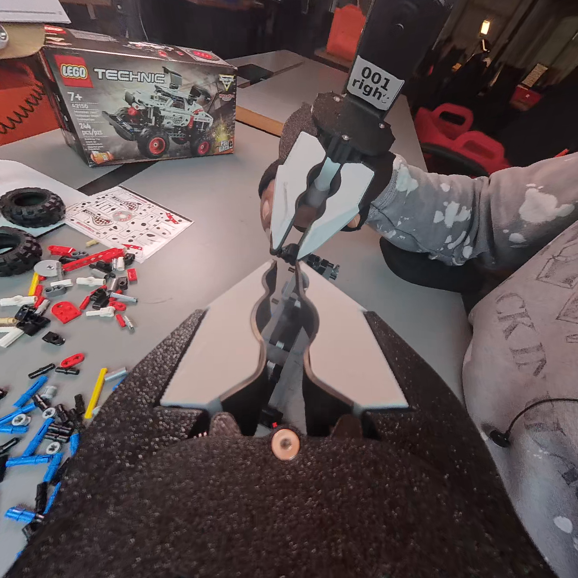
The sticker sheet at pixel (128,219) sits 335 mm from the camera.
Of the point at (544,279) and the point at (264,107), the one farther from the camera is the point at (264,107).
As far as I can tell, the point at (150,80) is 356 mm from the camera.
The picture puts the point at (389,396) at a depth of 65 mm.
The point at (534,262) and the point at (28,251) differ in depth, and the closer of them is the point at (28,251).
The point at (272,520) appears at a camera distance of 42 mm.
